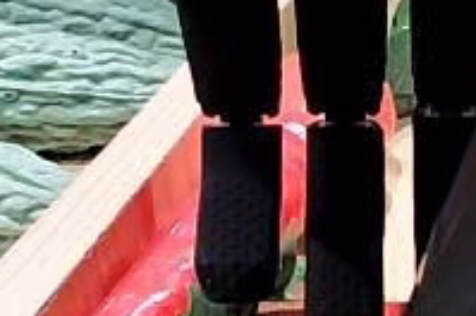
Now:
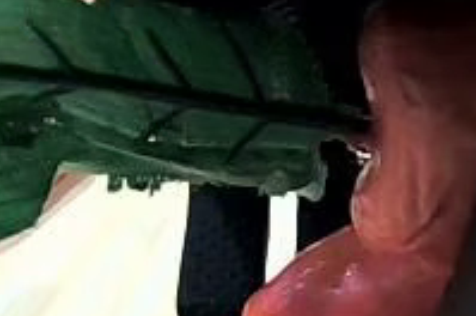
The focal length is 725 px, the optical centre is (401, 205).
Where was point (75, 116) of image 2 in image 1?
moved
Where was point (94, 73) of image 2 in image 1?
moved
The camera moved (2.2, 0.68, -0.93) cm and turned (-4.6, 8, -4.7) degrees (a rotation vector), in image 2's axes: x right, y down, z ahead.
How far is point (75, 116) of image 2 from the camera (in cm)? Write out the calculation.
Match in image 1: it moved, so can't triangulate
Depth: about 8.0 cm
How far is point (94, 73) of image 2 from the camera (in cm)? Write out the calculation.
Match in image 1: it moved, so can't triangulate
Depth: about 7.5 cm
